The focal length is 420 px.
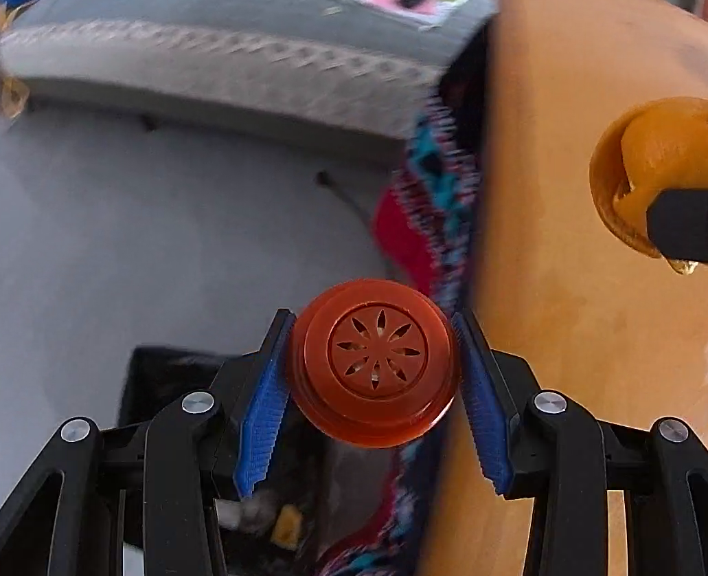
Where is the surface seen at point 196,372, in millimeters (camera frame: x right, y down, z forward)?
(-240, 134, 606)

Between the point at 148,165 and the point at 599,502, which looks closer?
the point at 599,502

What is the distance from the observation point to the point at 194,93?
72.8cm

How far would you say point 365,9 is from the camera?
64.8cm

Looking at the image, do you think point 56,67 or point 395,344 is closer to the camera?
point 395,344

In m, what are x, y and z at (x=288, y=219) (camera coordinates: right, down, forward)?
(-0.148, -0.151, 0.926)

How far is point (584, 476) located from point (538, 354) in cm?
11.1

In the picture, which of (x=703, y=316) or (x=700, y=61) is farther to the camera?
(x=700, y=61)

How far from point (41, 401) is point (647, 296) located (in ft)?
3.392

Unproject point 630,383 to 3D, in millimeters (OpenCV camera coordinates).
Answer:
(119, 46, 153)

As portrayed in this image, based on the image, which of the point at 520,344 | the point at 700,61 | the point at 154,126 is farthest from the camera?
the point at 154,126

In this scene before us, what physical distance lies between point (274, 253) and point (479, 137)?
0.544 metres

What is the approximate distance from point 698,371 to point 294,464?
1.640 feet

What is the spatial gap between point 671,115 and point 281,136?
806 mm

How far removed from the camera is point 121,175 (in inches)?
38.43

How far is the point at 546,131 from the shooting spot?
0.695ft

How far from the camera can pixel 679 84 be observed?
0.814ft

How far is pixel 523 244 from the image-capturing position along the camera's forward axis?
182 millimetres

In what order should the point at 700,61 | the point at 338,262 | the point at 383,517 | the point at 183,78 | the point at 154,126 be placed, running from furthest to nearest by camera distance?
the point at 154,126
the point at 338,262
the point at 183,78
the point at 383,517
the point at 700,61

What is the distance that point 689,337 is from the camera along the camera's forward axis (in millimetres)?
160

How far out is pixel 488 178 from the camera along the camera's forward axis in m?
0.205

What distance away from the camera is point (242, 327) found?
822 mm

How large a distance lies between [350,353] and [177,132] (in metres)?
1.141
